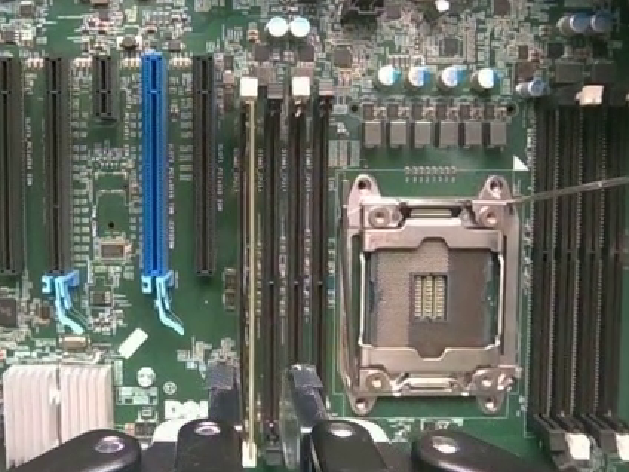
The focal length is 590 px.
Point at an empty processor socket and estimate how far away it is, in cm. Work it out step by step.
Pixel: (433, 287)
Opposite edges: (430, 198), (430, 395)
Span in the image = 395 - 198 = 197 px
Real span: about 8.4 cm
Depth = focal length * real span / span in the image = 590 * 8.4 / 197 = 25.2 cm
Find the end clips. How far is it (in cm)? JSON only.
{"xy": [249, 88], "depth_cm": 22.7}
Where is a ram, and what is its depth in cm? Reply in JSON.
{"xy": [249, 269], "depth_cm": 24.2}
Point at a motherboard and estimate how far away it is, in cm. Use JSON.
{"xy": [113, 196], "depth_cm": 24.9}
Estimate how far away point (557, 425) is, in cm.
24.1
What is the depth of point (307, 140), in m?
0.24
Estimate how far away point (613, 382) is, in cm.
24.8
